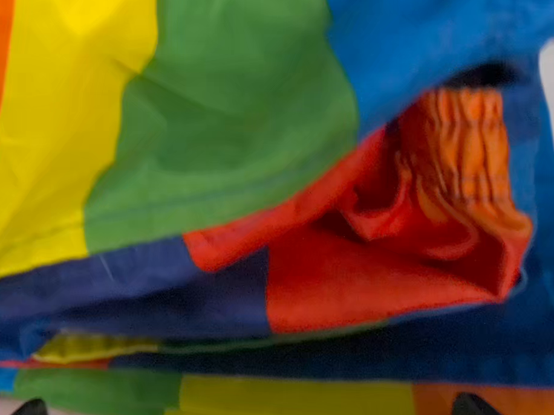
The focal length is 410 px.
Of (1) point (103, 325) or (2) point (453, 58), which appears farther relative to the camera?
(1) point (103, 325)

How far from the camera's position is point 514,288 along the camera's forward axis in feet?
0.391

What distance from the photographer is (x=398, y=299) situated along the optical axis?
0.105 metres

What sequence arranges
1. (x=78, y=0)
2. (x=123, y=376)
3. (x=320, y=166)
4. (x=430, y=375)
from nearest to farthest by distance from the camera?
(x=320, y=166) → (x=430, y=375) → (x=123, y=376) → (x=78, y=0)

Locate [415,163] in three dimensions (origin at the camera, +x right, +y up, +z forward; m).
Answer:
(0.039, 0.012, 0.118)

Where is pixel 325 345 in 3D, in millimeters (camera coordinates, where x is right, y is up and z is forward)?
(13, -38, 125)

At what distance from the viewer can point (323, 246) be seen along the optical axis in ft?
0.384

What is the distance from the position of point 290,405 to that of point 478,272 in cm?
6.2

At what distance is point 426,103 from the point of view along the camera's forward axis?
0.104 metres

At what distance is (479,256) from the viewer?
0.106m

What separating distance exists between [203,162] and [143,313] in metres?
0.052

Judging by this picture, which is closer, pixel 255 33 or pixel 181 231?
pixel 181 231

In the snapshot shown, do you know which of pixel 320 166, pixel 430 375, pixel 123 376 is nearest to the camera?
pixel 320 166

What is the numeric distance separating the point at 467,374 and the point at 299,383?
4.5 centimetres

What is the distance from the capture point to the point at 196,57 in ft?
0.457

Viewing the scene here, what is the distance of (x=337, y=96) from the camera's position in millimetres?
83

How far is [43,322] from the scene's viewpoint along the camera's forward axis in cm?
12.3

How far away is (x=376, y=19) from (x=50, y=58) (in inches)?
5.45

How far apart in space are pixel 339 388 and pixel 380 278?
34 millimetres

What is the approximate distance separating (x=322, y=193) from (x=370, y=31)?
1.46 inches

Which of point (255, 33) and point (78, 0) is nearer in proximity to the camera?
point (255, 33)

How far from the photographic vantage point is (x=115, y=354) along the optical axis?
138mm

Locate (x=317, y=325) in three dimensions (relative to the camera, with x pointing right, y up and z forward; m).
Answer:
(0.010, -0.029, 0.111)
